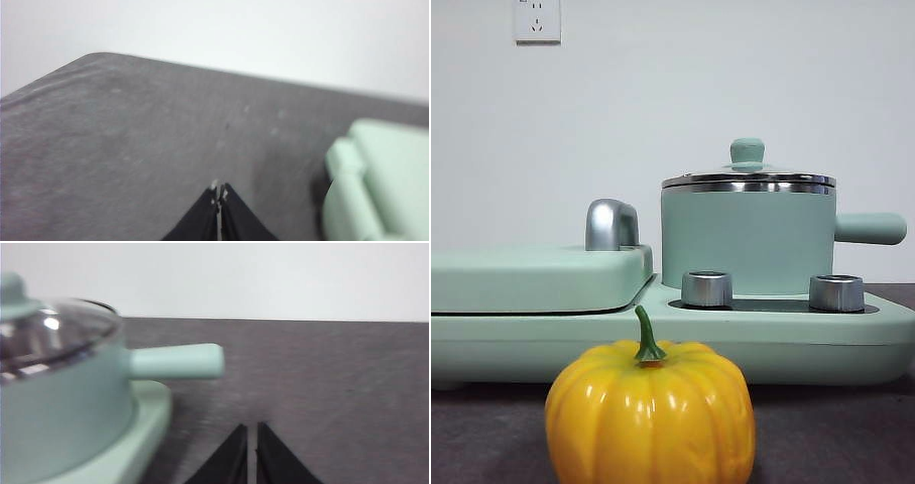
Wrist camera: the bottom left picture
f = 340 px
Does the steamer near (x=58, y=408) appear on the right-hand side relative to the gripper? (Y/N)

N

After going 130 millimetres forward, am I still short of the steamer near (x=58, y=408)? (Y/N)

N

